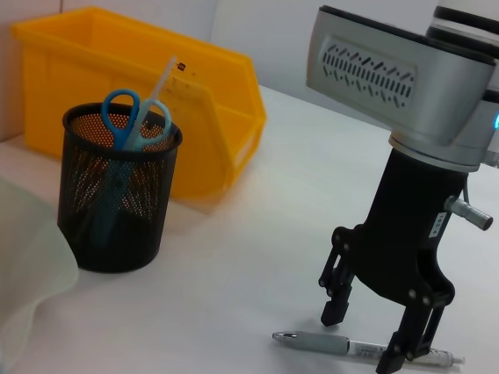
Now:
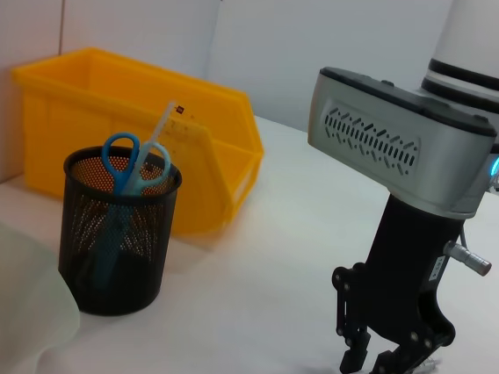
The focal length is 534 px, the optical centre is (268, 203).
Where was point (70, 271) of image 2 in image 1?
[69, 227]
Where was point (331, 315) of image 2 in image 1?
hidden
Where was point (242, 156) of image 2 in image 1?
[244, 121]
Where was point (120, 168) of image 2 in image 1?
[120, 126]
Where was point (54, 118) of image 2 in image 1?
[53, 76]
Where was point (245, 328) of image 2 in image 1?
[243, 290]
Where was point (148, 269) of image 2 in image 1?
[147, 227]
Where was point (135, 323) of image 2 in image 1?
[134, 281]
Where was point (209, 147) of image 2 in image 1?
[211, 108]
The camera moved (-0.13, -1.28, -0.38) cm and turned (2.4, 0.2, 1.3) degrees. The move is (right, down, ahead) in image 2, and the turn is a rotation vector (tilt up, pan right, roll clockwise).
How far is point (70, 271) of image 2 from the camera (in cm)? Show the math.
Same point in image 1: (69, 227)
Lens distortion: small
With the camera's turn undone = (69, 227) rotated by (-2.4, -0.2, -1.3) degrees = (67, 254)
Parallax in y = 254 - 271 = -17 px
Pixels from centre = 254 - 203 = 51 px
Depth = (focal length * move down - pixels from centre * move ahead) / parallax = (534 * (-1.28) - 51 * (-0.38)) / (-17) = (-683.52 - (-19.38)) / (-17) = -664.14 / (-17) = 39.1 cm
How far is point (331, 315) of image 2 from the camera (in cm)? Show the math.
Same point in image 1: hidden, so can't triangulate
Depth: about 47.0 cm
